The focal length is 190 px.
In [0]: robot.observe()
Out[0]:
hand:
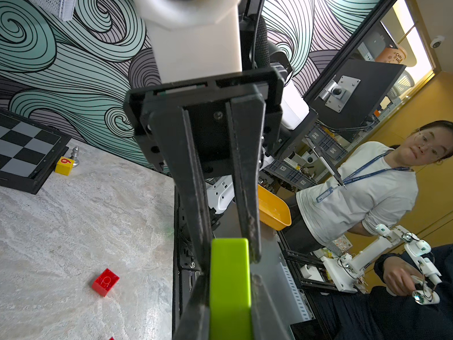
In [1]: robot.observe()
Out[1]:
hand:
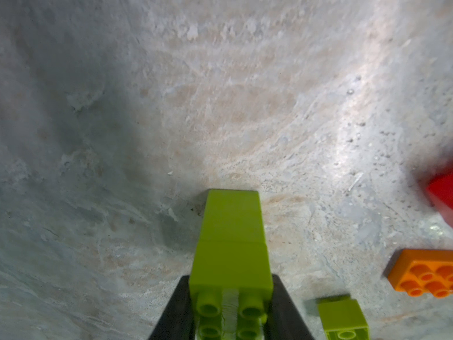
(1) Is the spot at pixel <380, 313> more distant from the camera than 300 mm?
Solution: No.
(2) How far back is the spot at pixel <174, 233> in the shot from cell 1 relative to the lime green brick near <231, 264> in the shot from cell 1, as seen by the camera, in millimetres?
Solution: 68 mm.
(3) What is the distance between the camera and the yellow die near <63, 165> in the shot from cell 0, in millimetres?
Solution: 477 mm.
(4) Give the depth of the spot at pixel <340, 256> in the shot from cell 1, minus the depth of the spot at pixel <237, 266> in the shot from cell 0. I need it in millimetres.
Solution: 65 mm.
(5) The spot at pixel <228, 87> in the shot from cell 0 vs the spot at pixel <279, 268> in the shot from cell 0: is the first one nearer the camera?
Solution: Yes.
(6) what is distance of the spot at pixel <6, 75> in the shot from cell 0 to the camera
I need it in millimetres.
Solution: 526 mm.
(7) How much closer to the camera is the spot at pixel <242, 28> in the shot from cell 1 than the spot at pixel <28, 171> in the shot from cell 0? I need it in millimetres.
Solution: 322 mm.
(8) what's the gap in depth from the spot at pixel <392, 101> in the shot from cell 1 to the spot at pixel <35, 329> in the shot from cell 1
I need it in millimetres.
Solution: 161 mm.
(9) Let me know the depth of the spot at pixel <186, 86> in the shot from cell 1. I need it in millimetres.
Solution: 95 mm.
